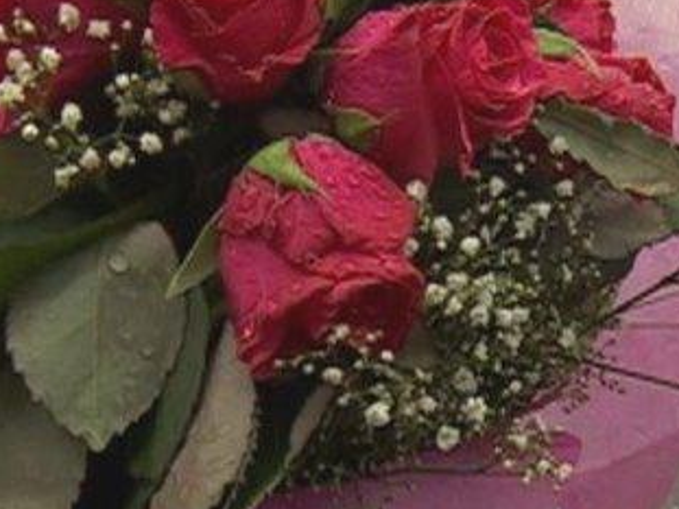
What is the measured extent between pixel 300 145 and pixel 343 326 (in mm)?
136

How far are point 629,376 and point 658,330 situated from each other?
0.06 m

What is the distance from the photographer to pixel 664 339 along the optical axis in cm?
134

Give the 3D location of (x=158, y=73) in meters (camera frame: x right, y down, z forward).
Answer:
(-0.12, -0.12, 1.13)

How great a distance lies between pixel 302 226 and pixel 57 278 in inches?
7.0

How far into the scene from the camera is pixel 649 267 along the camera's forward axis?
131 centimetres

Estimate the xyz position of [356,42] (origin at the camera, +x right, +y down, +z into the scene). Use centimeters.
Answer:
(1, -14, 111)

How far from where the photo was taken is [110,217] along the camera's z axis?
3.70ft

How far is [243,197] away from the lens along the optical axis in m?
1.07

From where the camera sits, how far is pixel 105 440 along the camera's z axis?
1.04m

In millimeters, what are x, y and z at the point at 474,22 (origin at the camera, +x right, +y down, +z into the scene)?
(91, -157, 1084)

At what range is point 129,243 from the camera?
111cm

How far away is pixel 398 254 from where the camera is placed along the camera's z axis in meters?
1.04

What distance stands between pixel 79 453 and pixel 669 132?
1.58ft

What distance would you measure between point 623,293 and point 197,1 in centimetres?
43

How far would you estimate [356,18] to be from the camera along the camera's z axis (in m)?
1.16

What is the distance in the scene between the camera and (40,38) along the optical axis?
1141 mm

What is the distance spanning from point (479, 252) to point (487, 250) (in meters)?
0.01
